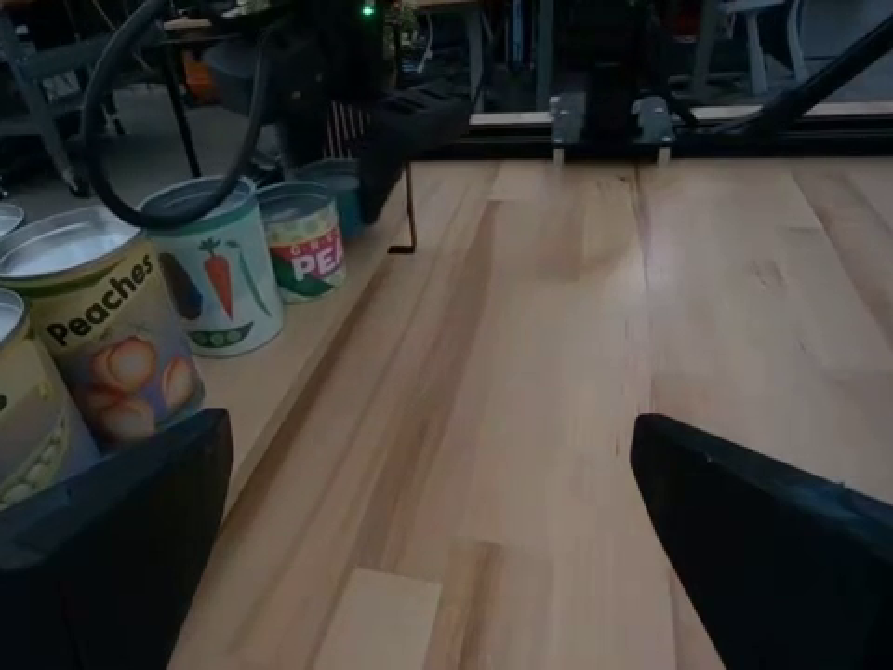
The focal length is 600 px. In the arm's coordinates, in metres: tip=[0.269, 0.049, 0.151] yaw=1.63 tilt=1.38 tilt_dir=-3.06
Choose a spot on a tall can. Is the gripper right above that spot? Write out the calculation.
Tall can: at (298, 207)
Going straight down, the gripper lands: below the picture
Error right in the picture ≈ -0.073 m
Error up in the picture ≈ 0.279 m
Picture right, in the arm's axes = (cos(yaw), sin(yaw)) = (cos(1.63), sin(1.63)) = (-0.059, 0.998)
Picture up, in the arm's axes = (-sin(yaw), cos(yaw)) = (-0.998, -0.059)
Move = error right × picture right + error up × picture up = -0.073 × (-0.059, 0.998) + 0.279 × (-0.998, -0.059) = (-0.274, -0.089) m
Goal = tip + move = (0.269, 0.049) + (-0.274, -0.089) = (-0.005, -0.040) m
Distance to move = √((-0.274)² + (-0.089)²) = 0.288 m
Lined up (within 0.02 m)? 0.288 ≥ 0.02, so no
